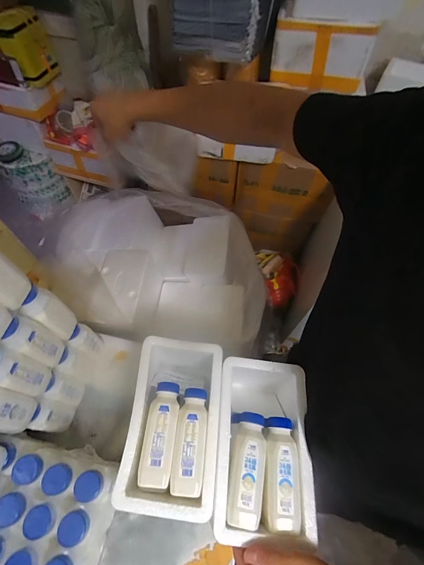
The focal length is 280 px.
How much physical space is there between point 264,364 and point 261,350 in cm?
97.1

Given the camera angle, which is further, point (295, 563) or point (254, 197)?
point (254, 197)

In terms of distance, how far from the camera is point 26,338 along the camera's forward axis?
41.3cm

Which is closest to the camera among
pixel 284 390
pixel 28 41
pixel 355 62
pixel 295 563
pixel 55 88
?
pixel 295 563

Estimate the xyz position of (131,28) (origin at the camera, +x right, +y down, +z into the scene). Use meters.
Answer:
(-0.263, -0.833, 0.913)

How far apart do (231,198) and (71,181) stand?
0.926 m

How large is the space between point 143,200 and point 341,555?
4.842 feet

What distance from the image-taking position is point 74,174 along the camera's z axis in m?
1.390

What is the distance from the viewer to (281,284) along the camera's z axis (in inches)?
50.77

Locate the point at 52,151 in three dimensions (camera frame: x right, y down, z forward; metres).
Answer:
(-0.767, -0.628, 1.341)

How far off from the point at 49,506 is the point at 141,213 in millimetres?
881

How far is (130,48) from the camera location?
37.12 inches

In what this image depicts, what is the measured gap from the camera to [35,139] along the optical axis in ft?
4.390

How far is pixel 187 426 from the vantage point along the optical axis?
44.8 centimetres

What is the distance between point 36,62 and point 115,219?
2.238ft

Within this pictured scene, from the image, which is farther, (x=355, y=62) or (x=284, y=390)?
(x=355, y=62)

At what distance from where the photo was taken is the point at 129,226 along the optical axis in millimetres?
1057

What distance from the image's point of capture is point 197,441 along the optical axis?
437 mm

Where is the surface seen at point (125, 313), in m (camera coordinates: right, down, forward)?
(-0.246, 0.089, 0.790)

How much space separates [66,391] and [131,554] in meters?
0.307

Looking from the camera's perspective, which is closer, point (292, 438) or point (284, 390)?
point (292, 438)

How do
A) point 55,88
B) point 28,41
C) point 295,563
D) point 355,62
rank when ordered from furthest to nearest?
1. point 55,88
2. point 28,41
3. point 355,62
4. point 295,563

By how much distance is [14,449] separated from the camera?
0.444 m
